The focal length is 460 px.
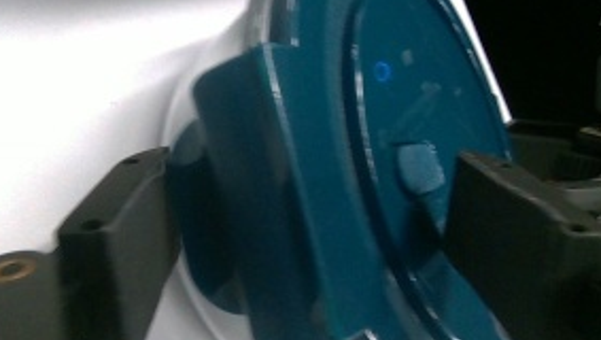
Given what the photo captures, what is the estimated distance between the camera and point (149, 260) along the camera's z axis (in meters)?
0.080

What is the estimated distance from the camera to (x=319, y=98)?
0.076 m

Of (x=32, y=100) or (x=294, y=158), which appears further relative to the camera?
(x=32, y=100)

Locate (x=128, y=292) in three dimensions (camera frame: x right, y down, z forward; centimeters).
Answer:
(-2.7, 1.9, 7.0)

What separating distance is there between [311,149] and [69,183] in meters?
0.073

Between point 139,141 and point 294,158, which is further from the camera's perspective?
point 139,141

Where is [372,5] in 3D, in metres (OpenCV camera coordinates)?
(0.015, -0.036, 0.102)

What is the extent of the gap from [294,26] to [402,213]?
4.1cm

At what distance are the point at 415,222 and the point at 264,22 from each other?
4.7cm

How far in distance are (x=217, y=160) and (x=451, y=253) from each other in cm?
5.4

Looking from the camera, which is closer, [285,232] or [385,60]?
[285,232]

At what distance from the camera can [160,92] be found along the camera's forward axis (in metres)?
0.145

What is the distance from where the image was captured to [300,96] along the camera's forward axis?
0.072 metres

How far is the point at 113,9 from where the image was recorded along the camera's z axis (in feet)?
0.457

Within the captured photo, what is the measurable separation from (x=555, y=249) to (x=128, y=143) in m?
0.108

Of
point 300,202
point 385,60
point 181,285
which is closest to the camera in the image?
point 300,202

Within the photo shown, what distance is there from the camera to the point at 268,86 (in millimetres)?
72

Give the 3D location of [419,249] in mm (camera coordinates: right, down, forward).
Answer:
(23, 16, 90)

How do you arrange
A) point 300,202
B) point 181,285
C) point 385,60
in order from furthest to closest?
point 181,285 → point 385,60 → point 300,202

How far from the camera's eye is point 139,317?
74mm

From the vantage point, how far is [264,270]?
0.240ft

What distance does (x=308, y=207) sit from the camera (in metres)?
0.071
